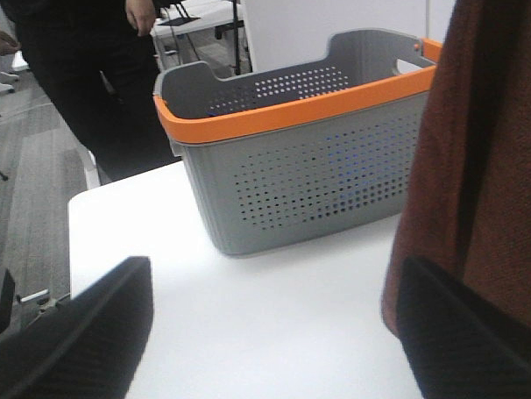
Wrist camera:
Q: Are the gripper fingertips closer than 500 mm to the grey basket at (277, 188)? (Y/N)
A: Y
